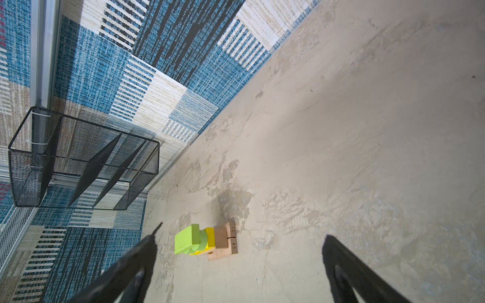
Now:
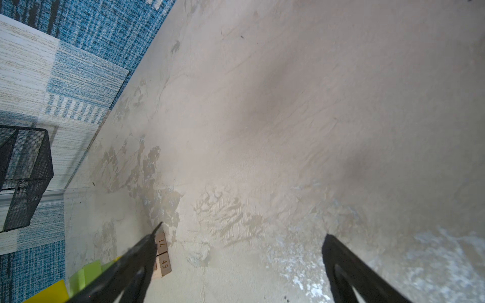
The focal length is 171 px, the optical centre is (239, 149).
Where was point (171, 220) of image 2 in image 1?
[242, 213]
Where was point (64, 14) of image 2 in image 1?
[195, 74]
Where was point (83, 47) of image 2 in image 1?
[198, 92]
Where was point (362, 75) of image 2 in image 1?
[400, 118]
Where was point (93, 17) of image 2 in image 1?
[209, 75]
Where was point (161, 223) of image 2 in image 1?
[232, 215]
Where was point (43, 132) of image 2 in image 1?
[156, 144]
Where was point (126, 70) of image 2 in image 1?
[216, 107]
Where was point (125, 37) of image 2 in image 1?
[223, 87]
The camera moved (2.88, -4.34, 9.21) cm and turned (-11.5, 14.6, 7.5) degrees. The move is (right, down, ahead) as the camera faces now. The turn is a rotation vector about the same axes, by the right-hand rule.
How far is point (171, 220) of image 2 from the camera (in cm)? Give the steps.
Same point in image 1: (242, 213)
Lens distortion: small
Without the rotation = (242, 213) rotated by (11.5, -14.6, -7.5) degrees = (205, 179)
Disparity in y = 179 - 220 = -41 px
Pixels from centre = 179 - 149 = 30 px
Depth = (focal length * move down - pixels from centre * move ahead) / disparity = (171 * (-4.34) - 30 * 9.21) / (-41) = (-742.14 - 276.3) / (-41) = -1018.44 / (-41) = 24.8 cm
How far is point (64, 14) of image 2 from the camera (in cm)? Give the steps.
Same point in image 1: (195, 74)
Lens distortion: small, but non-square pixels can throw off triangulation
Estimated depth ~ 27.4 cm
